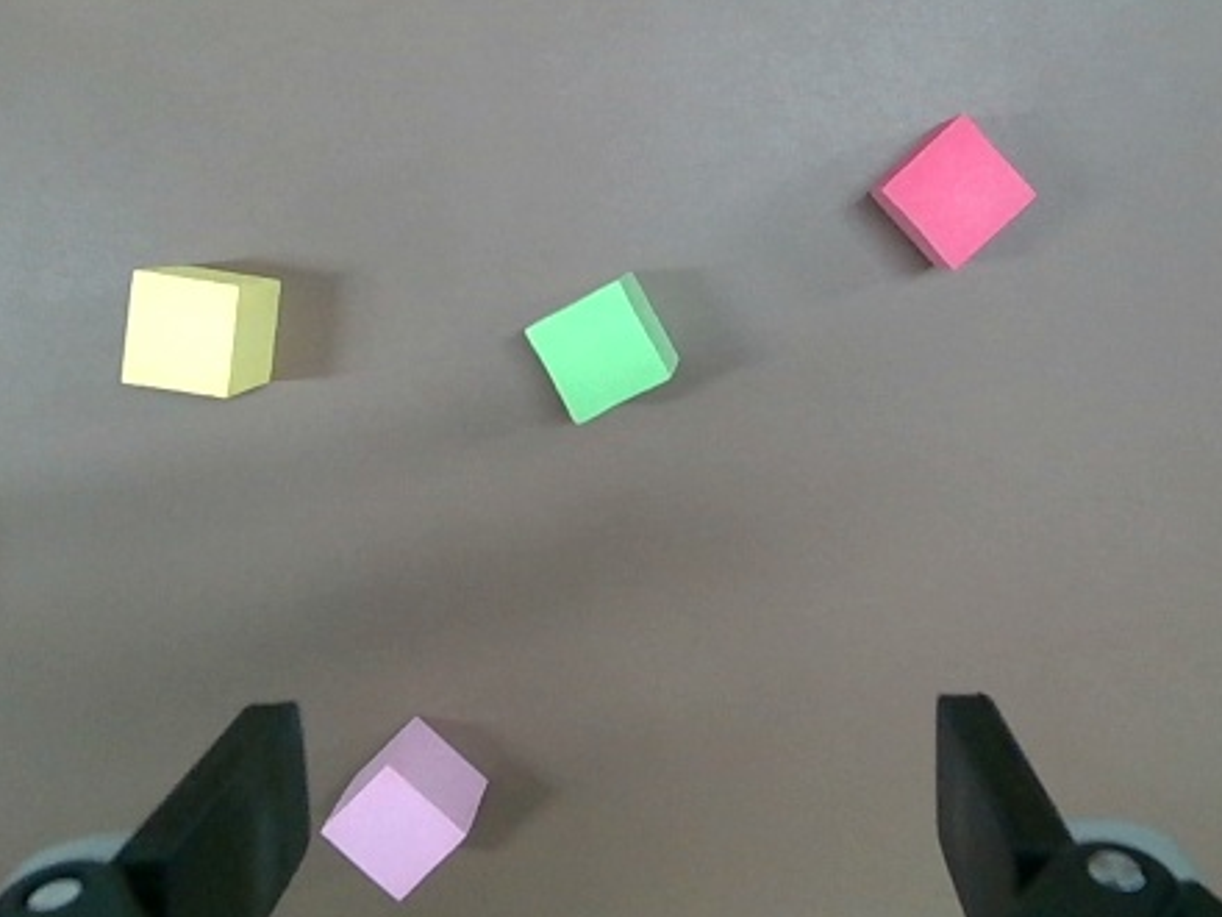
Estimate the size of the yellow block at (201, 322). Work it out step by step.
Physical size ≈ 7.1 cm
Opposite edges: (194, 394), (208, 267)
Size in pixels = √((208 - 194)² + (394 - 267)²) = 128 px
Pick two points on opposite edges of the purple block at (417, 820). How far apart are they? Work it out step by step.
Physical size ≈ 6.8 cm
Opposite edges: (365, 768), (449, 852)
Size in pixels = √((449 - 365)² + (852 - 768)²) = 119 px
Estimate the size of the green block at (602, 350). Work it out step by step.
Physical size ≈ 6.3 cm
Opposite edges: (555, 376), (657, 321)
Size in pixels = √((657 - 555)² + (376 - 321)²) = 116 px
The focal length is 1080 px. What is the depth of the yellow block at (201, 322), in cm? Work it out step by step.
Distance from the camera = focal length · physical size / size in pixels = 1080 · 7.1 / 128 = 59.9 cm
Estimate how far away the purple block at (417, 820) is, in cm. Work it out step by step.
Distance from the camera = focal length · physical size / size in pixels = 1080 · 6.8 / 119 = 61.7 cm
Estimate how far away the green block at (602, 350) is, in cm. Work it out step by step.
Distance from the camera = focal length · physical size / size in pixels = 1080 · 6.3 / 116 = 58.7 cm
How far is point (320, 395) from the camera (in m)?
0.649
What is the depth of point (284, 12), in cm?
62.5
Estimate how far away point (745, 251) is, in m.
0.630
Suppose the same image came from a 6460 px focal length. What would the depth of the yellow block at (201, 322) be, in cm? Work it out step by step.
Distance from the camera = focal length · physical size / size in pixels = 6460 · 7.1 / 128 = 358.3 cm
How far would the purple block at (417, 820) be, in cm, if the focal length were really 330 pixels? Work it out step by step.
Distance from the camera = focal length · physical size / size in pixels = 330 · 6.8 / 119 = 18.9 cm
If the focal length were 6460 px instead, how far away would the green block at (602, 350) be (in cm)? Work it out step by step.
Distance from the camera = focal length · physical size / size in pixels = 6460 · 6.3 / 116 = 350.8 cm
